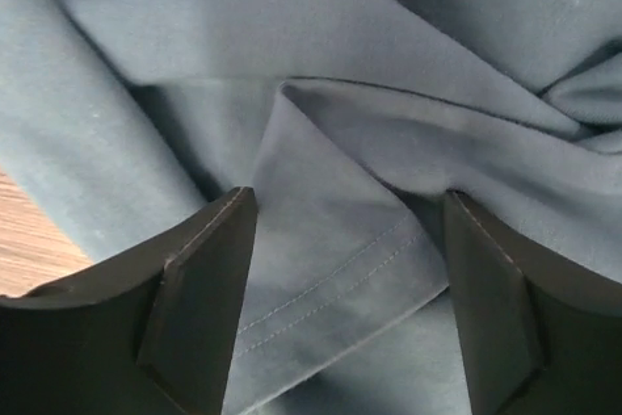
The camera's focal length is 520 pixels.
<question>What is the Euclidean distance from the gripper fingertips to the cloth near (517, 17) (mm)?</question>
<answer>roughly 68 millimeters</answer>
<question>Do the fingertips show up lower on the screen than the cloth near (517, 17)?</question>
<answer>yes</answer>
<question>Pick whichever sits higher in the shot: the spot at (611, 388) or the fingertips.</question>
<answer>the fingertips</answer>
